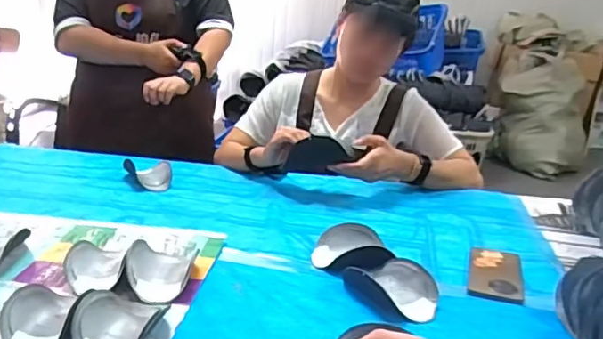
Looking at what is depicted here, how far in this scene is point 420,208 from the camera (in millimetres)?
1186

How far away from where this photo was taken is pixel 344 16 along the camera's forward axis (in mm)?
1326

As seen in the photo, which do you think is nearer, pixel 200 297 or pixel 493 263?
pixel 200 297

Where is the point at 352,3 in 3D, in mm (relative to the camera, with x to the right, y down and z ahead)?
(104, -365, 1302)

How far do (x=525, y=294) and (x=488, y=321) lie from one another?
0.098 m

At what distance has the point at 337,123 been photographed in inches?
55.54

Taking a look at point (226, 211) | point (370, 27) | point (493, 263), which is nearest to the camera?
point (493, 263)

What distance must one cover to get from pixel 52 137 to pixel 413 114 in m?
1.387

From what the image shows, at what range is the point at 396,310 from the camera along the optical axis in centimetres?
77.5

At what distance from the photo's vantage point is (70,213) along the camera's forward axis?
1042 mm

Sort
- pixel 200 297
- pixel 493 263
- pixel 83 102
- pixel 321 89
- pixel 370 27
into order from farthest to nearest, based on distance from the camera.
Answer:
pixel 83 102
pixel 321 89
pixel 370 27
pixel 493 263
pixel 200 297

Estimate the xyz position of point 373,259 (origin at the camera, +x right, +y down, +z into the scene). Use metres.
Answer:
(0.109, 0.141, 0.888)

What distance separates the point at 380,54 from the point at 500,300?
60.4 cm

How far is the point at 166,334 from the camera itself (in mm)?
692

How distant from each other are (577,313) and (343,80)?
807 mm

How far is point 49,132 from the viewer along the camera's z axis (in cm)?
205.0

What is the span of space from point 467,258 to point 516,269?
0.244ft

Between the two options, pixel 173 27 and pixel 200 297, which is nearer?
pixel 200 297

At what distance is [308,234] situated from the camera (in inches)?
40.44

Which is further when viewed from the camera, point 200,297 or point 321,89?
point 321,89

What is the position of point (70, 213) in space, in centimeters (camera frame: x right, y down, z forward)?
(-45.3, 8.4, 104.2)

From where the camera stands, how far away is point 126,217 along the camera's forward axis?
3.393 ft

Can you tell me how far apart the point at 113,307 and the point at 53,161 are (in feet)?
2.591
